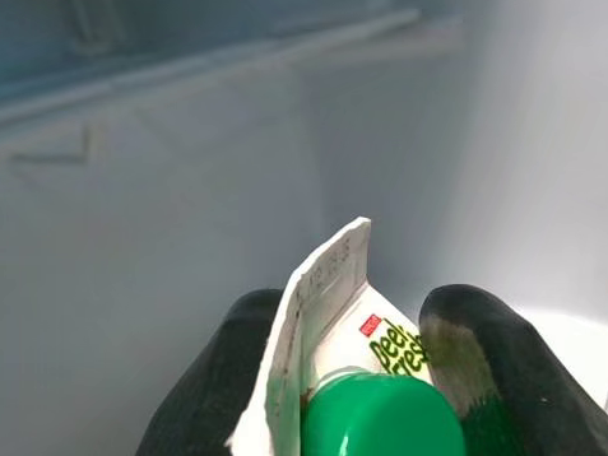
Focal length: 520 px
- How far from the camera would you say point [606, 263] is? Measure in inches. No need to be exact.
= 10
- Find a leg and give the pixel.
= leg not found
- depth from camera for point [604, 263]
Measure in inches. No need to be exact.
= 10
- Say whether the carton at pixel [352, 451] sits closer to the lens than point [325, 282] does.
= yes
